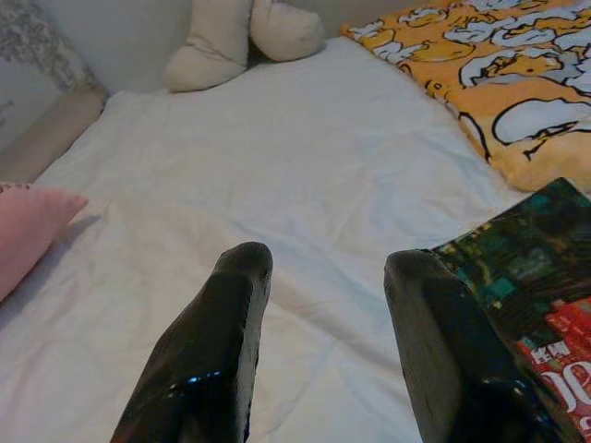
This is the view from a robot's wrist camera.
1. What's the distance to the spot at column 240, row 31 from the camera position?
1.003 m
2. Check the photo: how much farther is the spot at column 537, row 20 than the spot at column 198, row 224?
0.302 m
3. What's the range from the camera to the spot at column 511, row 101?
0.521 m
